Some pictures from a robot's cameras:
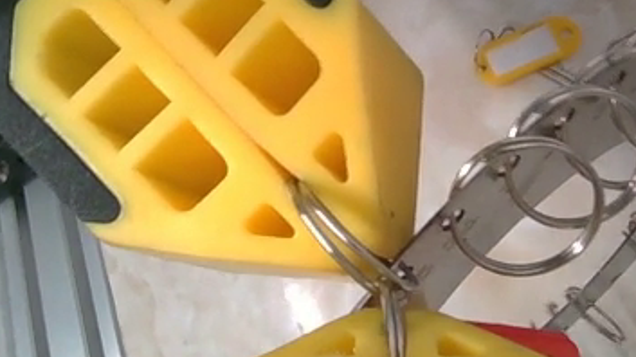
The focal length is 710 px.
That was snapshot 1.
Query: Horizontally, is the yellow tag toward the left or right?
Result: right
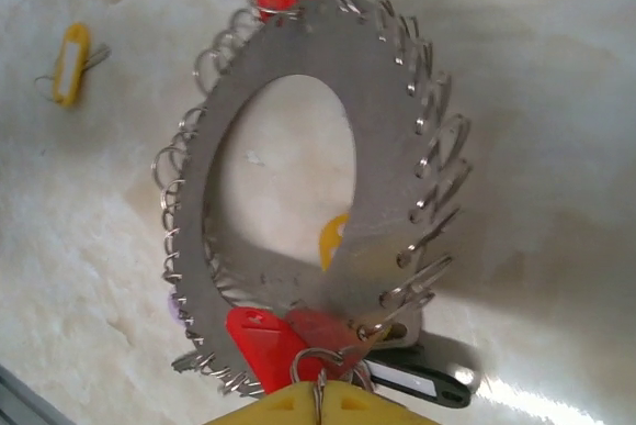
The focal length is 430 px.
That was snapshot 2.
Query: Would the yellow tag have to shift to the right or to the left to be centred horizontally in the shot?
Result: right
